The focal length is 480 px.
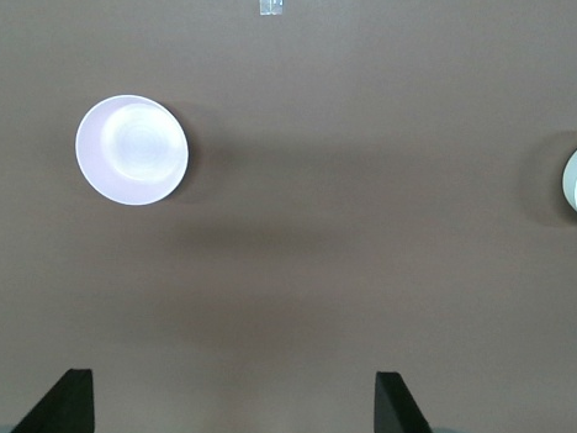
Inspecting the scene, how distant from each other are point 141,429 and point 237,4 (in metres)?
0.578

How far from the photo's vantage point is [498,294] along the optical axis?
62.7 cm

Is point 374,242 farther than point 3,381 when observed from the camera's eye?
No

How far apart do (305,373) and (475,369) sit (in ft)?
0.756

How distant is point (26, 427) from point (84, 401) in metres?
0.030

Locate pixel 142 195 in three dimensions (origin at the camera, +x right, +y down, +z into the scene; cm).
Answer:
(-16.6, -2.4, 53.4)

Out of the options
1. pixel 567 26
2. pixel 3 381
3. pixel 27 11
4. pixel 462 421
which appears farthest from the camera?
pixel 462 421

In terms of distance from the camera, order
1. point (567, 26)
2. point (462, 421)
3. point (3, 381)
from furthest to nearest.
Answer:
point (462, 421) → point (3, 381) → point (567, 26)

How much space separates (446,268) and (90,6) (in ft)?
1.693

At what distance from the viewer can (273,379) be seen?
0.655 metres

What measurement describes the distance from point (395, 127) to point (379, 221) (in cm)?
11.4

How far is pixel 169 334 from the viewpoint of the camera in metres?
0.626

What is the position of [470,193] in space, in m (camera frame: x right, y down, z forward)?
(0.217, -0.028, 0.581)

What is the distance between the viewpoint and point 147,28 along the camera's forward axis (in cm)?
50.3

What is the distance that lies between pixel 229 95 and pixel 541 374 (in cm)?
55.8

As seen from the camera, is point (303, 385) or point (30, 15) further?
point (303, 385)

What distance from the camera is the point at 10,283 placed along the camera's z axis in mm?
591

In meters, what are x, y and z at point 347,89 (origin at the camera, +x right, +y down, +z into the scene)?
(0.065, -0.142, 0.534)

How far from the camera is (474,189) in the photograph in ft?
1.901

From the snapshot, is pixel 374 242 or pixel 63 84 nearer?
pixel 63 84

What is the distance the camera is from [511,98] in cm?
54.6

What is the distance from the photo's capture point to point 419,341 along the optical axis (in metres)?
0.644

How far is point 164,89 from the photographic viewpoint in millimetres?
525
